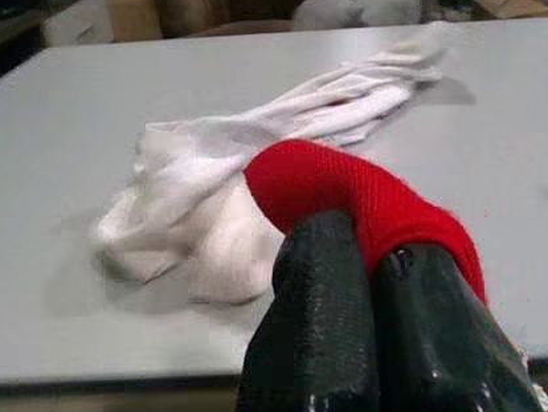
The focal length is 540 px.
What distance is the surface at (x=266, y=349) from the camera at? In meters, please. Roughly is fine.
0.06m
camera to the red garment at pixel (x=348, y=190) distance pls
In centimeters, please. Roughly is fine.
9cm
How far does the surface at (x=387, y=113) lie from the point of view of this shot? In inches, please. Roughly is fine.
22in
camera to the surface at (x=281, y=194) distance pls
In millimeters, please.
112mm
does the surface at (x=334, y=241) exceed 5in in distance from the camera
no
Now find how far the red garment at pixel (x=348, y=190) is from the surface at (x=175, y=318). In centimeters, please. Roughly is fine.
25cm
